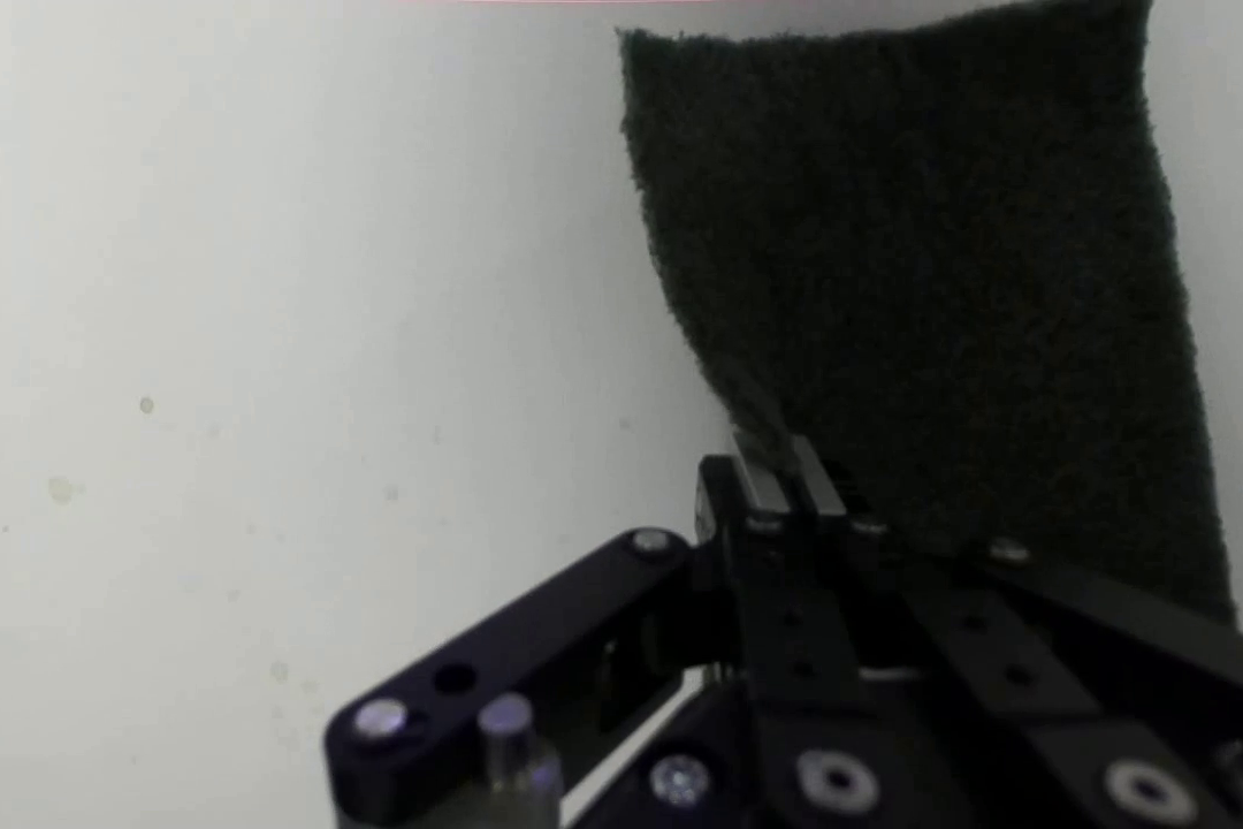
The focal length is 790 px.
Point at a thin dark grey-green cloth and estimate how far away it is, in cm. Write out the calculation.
Position in the image: (900, 180)
Edge pixels: (699, 357), (1185, 291)
Size in the image = sqrt((1185 - 699)**2 + (357 - 291)**2) = 490 px
Physical size ~ 10.0 cm
Depth = focal length * physical size / size in the image = 790 * 10.0 / 490 = 16.1 cm
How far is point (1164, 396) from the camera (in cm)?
16.2
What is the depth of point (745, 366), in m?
0.170
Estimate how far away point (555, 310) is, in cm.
19.7
